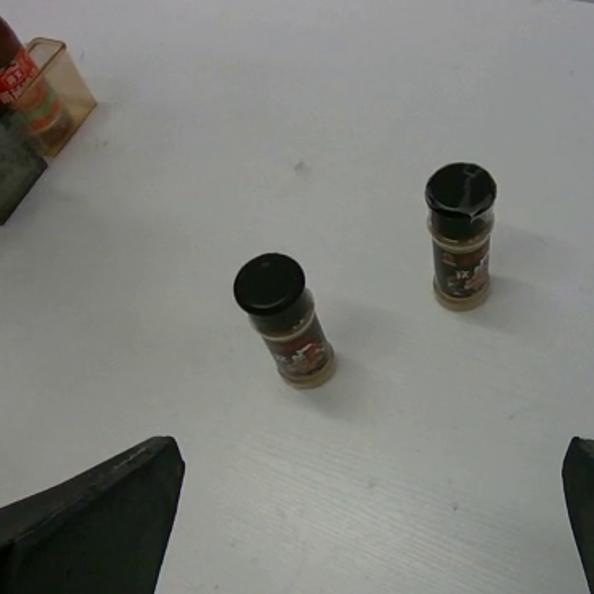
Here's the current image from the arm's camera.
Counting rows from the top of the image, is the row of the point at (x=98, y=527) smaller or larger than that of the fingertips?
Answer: larger
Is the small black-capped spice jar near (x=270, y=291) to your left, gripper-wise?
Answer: yes
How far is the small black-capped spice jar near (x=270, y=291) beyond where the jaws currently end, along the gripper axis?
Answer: approximately 0.18 m
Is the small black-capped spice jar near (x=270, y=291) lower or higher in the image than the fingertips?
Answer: higher
